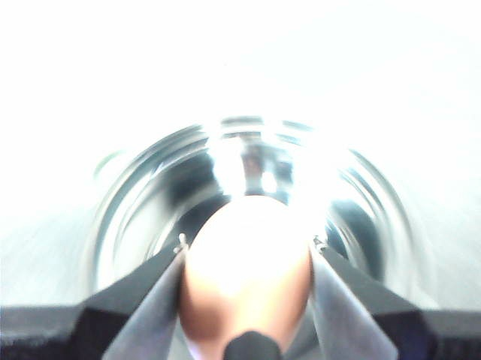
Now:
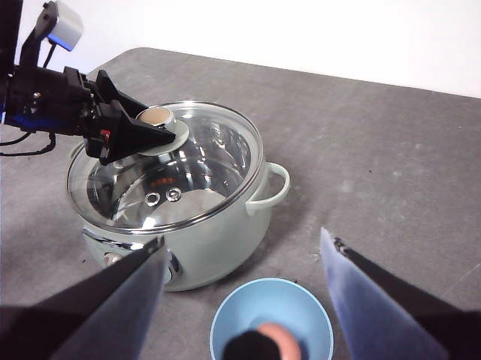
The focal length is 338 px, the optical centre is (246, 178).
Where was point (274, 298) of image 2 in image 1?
out of view
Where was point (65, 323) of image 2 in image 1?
on the gripper
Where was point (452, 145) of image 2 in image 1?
out of view
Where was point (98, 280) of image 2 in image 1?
on the gripper
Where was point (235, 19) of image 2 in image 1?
out of view
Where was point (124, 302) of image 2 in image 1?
on the gripper
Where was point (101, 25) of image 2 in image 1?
out of view
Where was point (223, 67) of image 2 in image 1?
out of view
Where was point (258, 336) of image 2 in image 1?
out of view
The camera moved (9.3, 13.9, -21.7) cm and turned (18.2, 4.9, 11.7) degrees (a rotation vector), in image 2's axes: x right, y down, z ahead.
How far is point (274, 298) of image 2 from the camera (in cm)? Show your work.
Match in image 1: out of view, so can't triangulate
Estimated depth ≈ 38.0 cm
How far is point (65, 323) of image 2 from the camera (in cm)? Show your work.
Match in image 1: it moves with the camera, so can't triangulate
Estimated depth ≈ 6.7 cm
